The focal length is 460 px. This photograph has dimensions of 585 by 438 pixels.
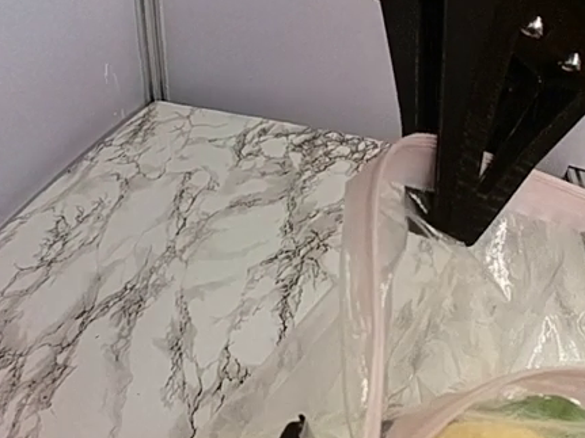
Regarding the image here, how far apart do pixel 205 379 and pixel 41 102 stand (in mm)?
443

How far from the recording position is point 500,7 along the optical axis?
9.3cm

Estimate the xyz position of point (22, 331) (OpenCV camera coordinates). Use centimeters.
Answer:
(-27.0, 11.2, 39.5)

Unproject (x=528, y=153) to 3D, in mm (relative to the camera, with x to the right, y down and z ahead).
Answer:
(70, -19, 122)

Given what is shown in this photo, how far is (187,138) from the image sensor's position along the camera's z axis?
0.671 metres

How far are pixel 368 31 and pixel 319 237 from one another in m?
0.321

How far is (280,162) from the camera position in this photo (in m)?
0.625

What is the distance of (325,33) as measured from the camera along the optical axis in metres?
0.642

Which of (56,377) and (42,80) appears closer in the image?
(56,377)

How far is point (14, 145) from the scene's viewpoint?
530 millimetres

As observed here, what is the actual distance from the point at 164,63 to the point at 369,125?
38.0cm

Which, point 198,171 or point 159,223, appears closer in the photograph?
point 159,223

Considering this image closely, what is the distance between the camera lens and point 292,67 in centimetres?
69.3

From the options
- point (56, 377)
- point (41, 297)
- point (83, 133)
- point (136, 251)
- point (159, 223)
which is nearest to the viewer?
point (56, 377)

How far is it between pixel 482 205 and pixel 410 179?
0.074ft

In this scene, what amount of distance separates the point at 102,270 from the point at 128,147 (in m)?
0.255

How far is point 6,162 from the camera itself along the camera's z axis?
52.4 centimetres

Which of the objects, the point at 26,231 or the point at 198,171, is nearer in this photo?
the point at 26,231

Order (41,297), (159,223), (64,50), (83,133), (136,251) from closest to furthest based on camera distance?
(41,297) < (136,251) < (159,223) < (64,50) < (83,133)

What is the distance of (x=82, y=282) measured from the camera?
0.450 metres

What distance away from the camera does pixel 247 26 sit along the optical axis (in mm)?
676

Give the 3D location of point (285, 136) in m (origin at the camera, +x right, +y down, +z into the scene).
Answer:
(-0.011, -0.123, 0.678)

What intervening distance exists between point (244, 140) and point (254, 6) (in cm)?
21.1
